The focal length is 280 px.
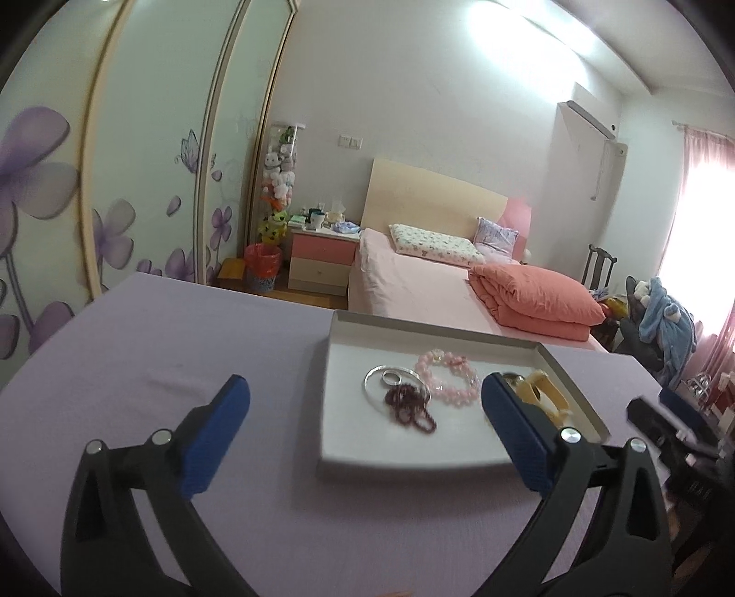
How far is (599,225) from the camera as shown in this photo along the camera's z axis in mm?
2290

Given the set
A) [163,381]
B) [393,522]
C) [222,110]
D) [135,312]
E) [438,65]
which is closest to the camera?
[393,522]

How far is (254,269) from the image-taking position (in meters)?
1.762

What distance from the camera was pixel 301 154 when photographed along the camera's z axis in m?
1.889

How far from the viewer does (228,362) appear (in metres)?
0.266

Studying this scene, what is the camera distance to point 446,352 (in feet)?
1.188

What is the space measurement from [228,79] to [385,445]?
164.7cm

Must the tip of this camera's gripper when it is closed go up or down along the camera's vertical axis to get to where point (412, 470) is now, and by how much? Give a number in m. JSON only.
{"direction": "down", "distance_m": 0.087}

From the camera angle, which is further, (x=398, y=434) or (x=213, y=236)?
(x=213, y=236)

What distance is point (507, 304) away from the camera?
3.892 feet

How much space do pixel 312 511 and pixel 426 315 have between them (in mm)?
1030

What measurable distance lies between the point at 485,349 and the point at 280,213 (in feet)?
6.085

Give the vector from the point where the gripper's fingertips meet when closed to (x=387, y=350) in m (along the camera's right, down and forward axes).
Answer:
(0.026, 0.028, 0.216)

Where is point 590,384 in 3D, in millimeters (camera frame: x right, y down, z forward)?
(390, 147, 361)

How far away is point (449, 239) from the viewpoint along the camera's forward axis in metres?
2.022

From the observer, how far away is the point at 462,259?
180.7 cm

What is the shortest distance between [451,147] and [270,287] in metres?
1.755

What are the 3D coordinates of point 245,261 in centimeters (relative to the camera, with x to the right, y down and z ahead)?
(-80.9, -25.8, 175.0)

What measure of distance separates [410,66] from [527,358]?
2.272m

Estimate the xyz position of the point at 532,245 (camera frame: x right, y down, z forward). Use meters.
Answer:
(1.589, -0.518, 2.346)

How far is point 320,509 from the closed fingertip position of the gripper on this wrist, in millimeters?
120

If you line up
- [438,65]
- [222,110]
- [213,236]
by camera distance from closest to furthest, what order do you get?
[222,110] → [213,236] → [438,65]

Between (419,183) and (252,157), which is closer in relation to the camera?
(252,157)

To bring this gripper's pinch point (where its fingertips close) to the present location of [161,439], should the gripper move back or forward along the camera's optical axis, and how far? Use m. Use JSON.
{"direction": "back", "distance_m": 0.072}

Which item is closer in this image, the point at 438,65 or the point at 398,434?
the point at 398,434

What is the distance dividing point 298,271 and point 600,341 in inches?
106.80

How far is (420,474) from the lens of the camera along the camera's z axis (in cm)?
17.7
